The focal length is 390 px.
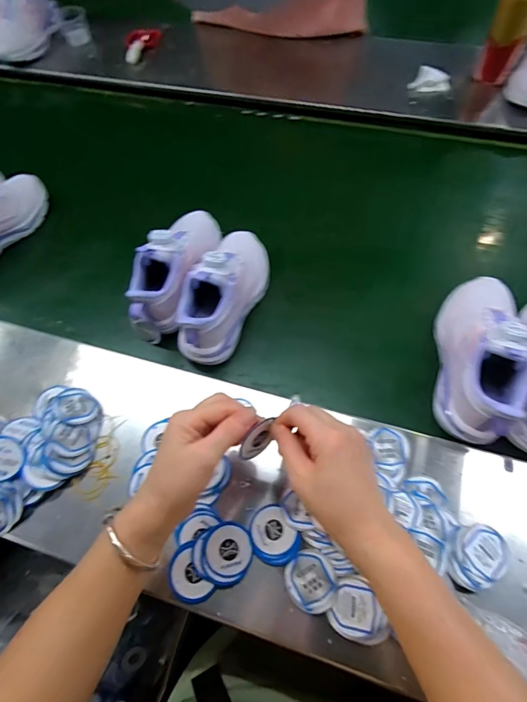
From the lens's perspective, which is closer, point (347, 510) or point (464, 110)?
point (347, 510)

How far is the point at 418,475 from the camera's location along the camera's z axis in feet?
1.373

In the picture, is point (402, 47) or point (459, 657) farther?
point (402, 47)

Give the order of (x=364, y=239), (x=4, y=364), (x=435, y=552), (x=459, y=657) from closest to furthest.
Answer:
(x=459, y=657) < (x=435, y=552) < (x=4, y=364) < (x=364, y=239)

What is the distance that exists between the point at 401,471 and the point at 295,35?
826 mm

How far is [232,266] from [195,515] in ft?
0.957

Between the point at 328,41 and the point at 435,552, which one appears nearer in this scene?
the point at 435,552

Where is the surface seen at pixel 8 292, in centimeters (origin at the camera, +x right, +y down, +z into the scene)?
(-41.1, -9.4, 62.3)

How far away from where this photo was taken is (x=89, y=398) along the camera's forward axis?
1.553 ft

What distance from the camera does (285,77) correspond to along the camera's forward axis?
775 mm

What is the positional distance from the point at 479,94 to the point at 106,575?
2.999 ft

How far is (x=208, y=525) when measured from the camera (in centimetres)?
40.6

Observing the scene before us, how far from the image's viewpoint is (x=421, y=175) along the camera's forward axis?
65.4 cm

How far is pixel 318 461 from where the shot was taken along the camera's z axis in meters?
0.292

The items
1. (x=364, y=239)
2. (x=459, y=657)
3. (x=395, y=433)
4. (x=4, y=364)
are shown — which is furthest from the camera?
(x=364, y=239)

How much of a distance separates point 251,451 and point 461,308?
328 mm

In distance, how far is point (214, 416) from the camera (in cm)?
33.4

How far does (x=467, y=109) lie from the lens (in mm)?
723

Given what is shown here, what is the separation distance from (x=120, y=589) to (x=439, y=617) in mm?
241

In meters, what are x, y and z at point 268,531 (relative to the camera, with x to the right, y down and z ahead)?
(0.005, 0.185, 0.396)

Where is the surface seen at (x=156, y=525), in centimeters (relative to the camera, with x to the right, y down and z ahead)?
(-8.4, 13.8, 30.5)

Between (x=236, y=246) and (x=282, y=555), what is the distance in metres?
0.396

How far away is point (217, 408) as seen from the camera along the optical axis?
1.120 ft
